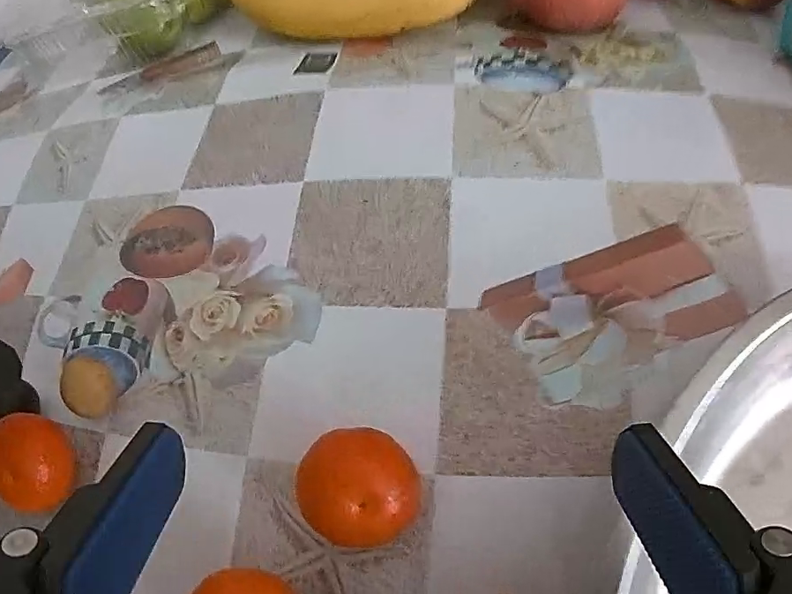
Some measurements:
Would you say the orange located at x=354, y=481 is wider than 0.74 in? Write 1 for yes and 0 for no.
1
